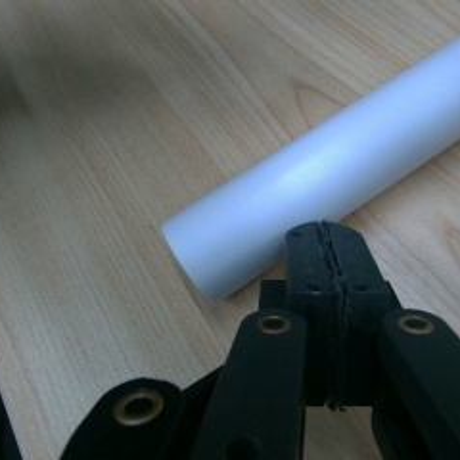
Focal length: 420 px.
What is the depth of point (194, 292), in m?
0.120
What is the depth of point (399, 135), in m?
0.112
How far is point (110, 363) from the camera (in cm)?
11.5
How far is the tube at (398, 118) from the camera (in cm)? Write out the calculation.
Real span ≈ 2.4 cm
Endpoints: (379, 88), (424, 159)
Span in the image = √((424 - 379)² + (159 - 88)²) = 84 px
Depth = focal length · real span / span in the image = 420 · 2.4 / 84 = 12.0 cm
